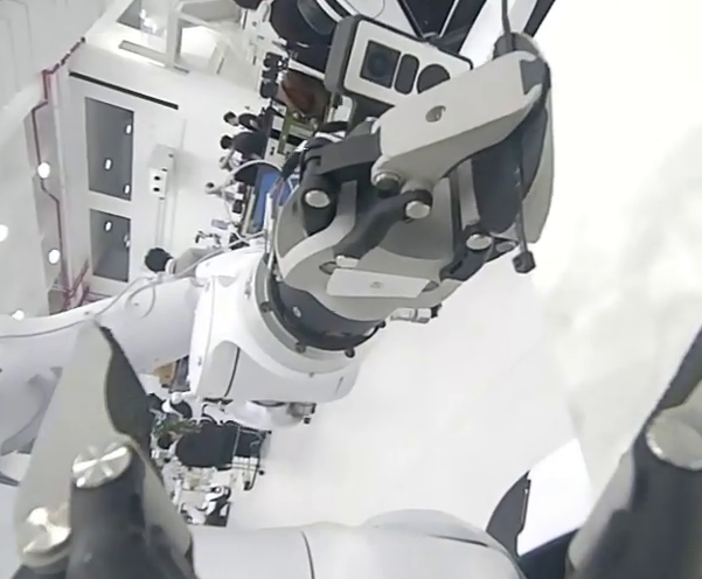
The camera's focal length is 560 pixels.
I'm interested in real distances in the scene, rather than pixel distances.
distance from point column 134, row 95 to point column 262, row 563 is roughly 6056 mm
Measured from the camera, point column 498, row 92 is 136 mm away.
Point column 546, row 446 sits 1442 mm from the camera.
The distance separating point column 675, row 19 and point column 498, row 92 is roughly 275 mm.
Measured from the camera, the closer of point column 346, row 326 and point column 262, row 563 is point column 346, row 326.
